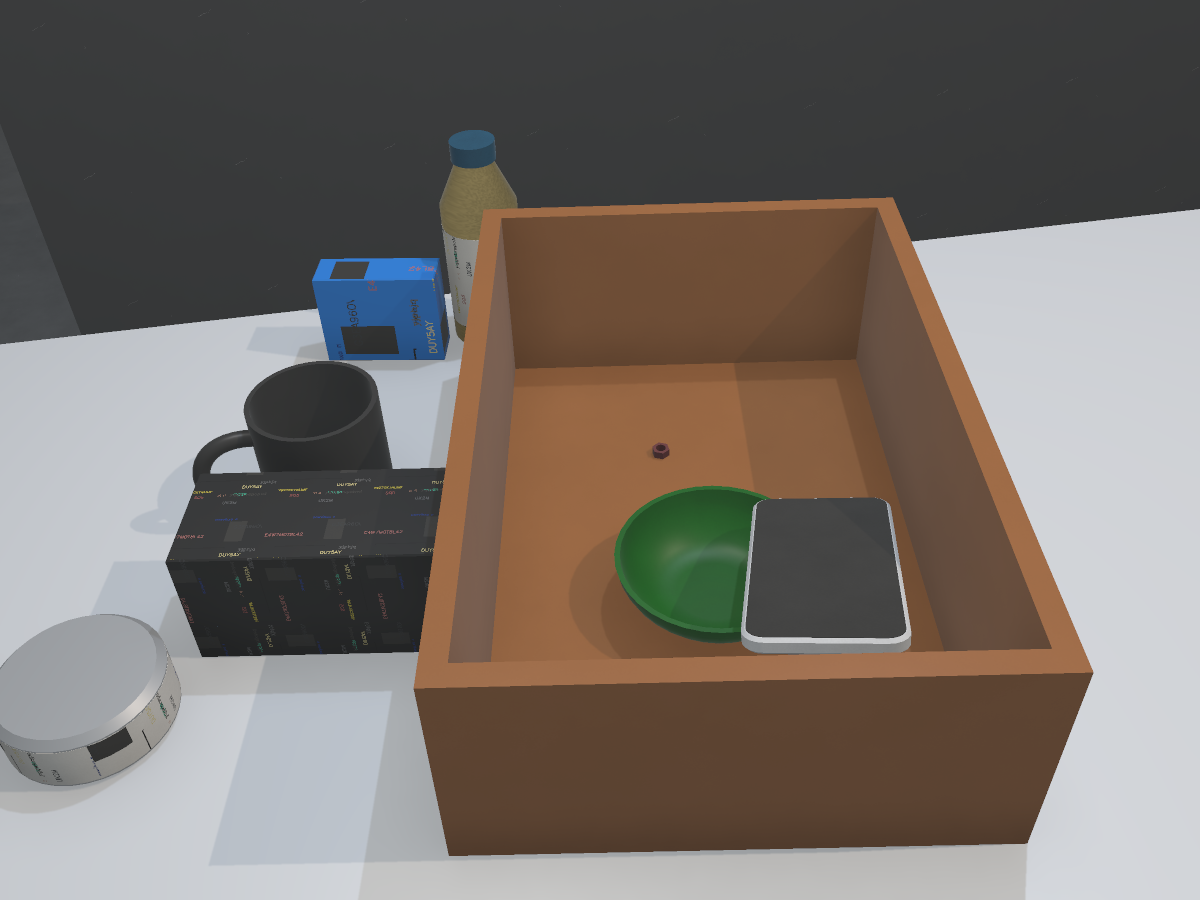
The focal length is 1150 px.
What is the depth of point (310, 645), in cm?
60.6
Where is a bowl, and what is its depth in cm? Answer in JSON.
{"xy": [689, 560], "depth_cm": 64.7}
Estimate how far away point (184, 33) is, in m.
1.03
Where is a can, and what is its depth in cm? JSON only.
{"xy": [86, 699], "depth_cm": 54.9}
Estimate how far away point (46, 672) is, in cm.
56.2
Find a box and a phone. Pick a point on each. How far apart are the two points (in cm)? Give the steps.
Box: pixel (307, 561), depth ~ 56.5 cm
Phone: pixel (824, 579), depth ~ 54.1 cm
Offset in the image plane ~ 24.9 cm
Depth offset = 56.5 - 54.1 = 2.4 cm
Straight-line distance = sqrt(offset in the image plane**2 + depth offset**2) = sqrt(24.9**2 + 2.4**2) = 25.0 cm
